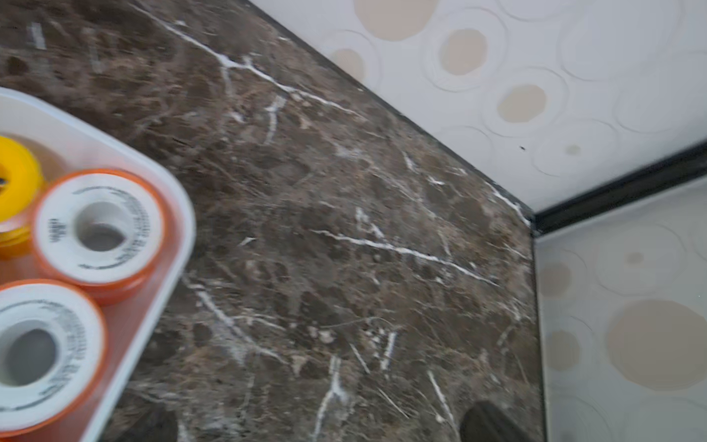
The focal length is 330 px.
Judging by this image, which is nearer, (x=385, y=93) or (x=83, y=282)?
(x=83, y=282)

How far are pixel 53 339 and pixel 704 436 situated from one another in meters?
0.586

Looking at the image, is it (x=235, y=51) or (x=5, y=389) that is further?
(x=235, y=51)

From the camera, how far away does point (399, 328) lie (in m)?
0.356

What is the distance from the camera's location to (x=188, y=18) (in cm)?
35.3

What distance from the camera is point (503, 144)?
0.548 m

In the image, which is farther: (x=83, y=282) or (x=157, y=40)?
(x=157, y=40)

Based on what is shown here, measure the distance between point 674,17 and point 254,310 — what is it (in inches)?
20.36

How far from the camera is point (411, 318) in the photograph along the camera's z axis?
371 millimetres

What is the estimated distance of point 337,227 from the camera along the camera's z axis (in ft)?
1.184

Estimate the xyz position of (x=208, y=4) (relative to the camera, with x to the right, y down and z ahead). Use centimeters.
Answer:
(-16.8, -23.2, 37.5)

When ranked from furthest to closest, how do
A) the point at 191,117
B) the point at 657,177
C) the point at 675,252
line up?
the point at 657,177, the point at 675,252, the point at 191,117

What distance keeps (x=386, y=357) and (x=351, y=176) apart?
19.0 centimetres

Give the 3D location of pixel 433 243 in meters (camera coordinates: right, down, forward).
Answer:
(0.098, 0.027, 0.435)

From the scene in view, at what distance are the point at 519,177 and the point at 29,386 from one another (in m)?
0.635

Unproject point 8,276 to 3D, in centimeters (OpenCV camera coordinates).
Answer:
(-22.2, 3.3, 19.2)

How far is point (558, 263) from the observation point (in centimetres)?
59.9

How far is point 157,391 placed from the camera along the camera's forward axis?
22.0cm

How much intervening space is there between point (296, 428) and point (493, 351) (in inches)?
10.53

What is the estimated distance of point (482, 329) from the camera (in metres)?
0.426

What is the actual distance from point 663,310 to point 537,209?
22.6cm

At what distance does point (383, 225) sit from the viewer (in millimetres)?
398

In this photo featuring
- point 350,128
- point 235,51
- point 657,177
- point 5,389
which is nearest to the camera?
point 5,389
